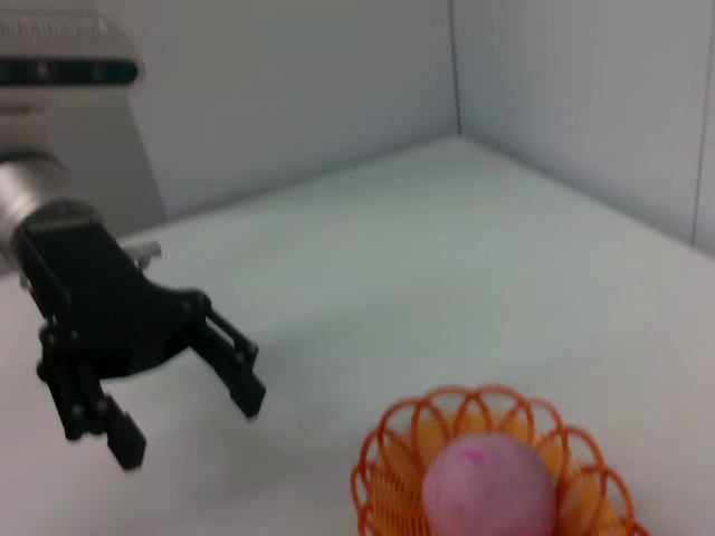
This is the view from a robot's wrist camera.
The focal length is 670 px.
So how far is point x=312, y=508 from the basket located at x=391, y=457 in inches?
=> 2.2 inches
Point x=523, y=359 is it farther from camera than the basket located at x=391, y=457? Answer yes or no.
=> yes
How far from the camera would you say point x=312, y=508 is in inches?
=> 15.3 inches
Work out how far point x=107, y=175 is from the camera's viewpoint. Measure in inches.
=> 40.8 inches
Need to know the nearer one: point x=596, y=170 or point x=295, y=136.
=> point x=596, y=170
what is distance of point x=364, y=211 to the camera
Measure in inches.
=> 28.7 inches
